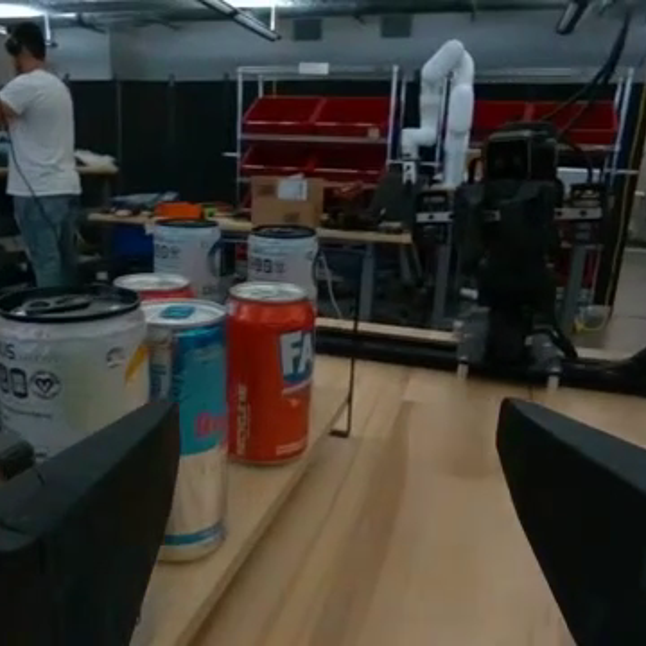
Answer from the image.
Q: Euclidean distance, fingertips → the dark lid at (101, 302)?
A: Around 14.5 centimetres
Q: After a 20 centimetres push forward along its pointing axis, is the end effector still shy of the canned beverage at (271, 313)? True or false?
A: True
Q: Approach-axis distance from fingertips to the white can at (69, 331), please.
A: Around 9.4 centimetres
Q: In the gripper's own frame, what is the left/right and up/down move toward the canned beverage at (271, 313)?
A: 2.9 centimetres left / 6.5 centimetres down
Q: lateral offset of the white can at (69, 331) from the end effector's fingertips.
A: 9.1 centimetres left
